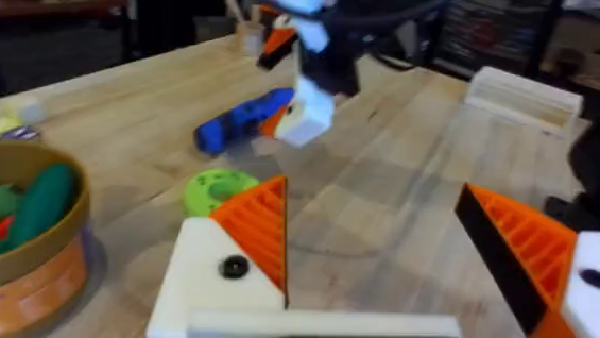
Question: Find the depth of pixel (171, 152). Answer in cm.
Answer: 49.6 cm

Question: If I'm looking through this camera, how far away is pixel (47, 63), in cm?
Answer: 260.6 cm

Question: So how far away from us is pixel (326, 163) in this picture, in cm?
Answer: 53.2 cm

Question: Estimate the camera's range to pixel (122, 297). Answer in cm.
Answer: 31.5 cm

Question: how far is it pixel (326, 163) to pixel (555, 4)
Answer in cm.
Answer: 144.4 cm

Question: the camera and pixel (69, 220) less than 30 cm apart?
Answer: Yes

